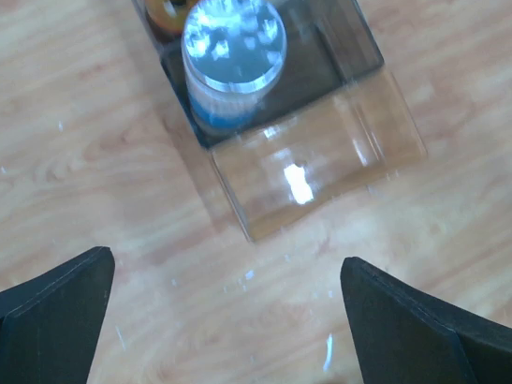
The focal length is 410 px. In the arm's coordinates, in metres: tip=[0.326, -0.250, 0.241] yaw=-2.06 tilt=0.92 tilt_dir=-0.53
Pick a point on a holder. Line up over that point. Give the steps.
Holder: at (329, 155)
Spot straight below the gripper: (214, 241)
Gap right in the image ≈ 0.108 m
Gap up in the image ≈ 0.081 m
Image right, in the arm's axes = (cos(yaw), sin(yaw)) = (cos(-2.06), sin(-2.06)) = (-0.470, -0.883)
Image up, in the arm's axes = (-sin(yaw), cos(yaw)) = (0.883, -0.470)
Move = gap right × image right + gap up × image up = 0.108 × (-0.470, -0.883) + 0.081 × (0.883, -0.470) = (0.021, -0.133) m
Goal = tip + move = (0.326, -0.250) + (0.021, -0.133) = (0.347, -0.383) m
Length of the move = √(0.021² + (-0.133)²) = 0.135 m
Lined up before moving (within 0.02 m)? 0.135 ≥ 0.02, so no
